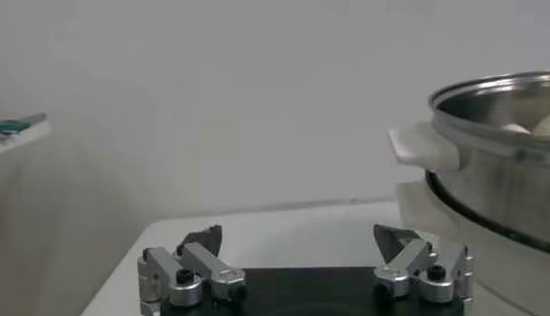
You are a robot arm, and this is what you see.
- depth at pixel (417, 223) (cm): 31
- proximity winner pixel (74, 168) vs pixel (482, 119): pixel (482, 119)
- Euclidean distance pixel (70, 102) to pixel (236, 137) (cm): 28
- depth of pixel (246, 138) (cm): 63
